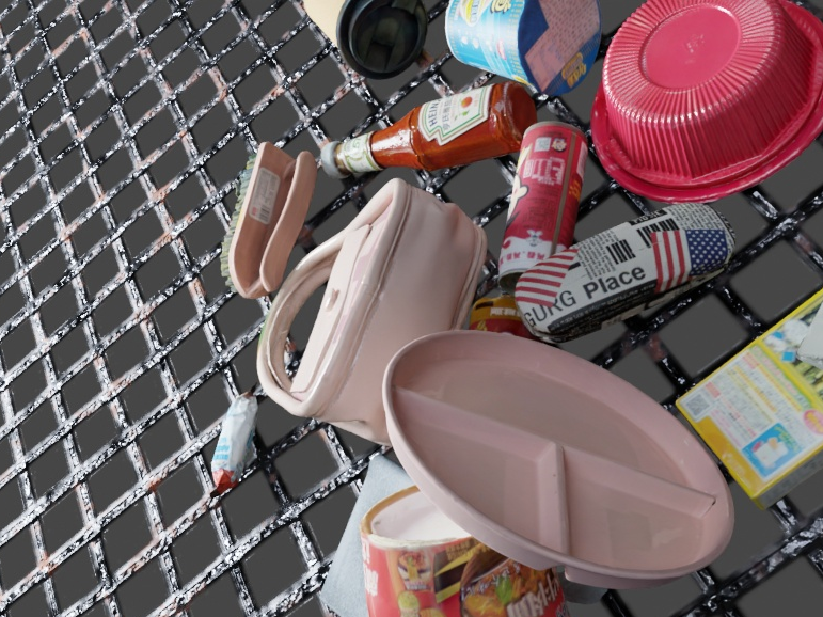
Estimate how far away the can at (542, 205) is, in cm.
76.4
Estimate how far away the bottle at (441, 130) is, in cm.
85.6
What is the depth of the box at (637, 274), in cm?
70.2
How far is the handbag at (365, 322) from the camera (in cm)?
79.3
